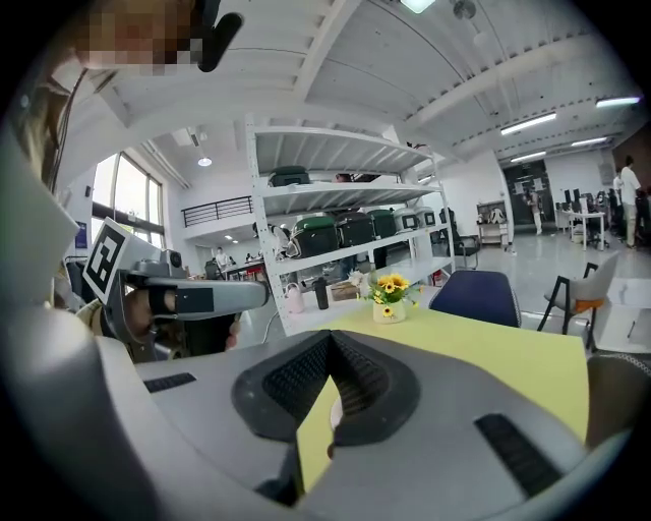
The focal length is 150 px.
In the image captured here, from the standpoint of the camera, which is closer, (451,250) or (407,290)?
(407,290)

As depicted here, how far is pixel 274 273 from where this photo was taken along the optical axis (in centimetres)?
77.9

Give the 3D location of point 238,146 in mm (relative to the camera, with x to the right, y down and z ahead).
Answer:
(-3315, -4004, 4416)

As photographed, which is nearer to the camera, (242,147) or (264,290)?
(264,290)

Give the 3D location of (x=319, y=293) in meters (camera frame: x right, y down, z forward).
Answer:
(-0.063, 0.250, 0.997)

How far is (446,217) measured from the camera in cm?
155.8

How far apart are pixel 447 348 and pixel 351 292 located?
2.624ft

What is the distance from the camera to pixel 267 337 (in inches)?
57.95

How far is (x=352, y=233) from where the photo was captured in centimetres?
107.7

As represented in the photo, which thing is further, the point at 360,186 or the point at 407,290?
the point at 360,186

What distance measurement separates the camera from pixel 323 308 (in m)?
1.003

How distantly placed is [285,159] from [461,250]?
321.3cm

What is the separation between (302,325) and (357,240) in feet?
2.212

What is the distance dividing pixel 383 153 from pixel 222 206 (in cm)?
647.3

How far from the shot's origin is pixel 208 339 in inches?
5.03

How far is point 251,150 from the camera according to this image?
0.716 m

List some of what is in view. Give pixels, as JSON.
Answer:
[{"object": "blue chair", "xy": [475, 297]}]

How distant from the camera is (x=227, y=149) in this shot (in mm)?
4404
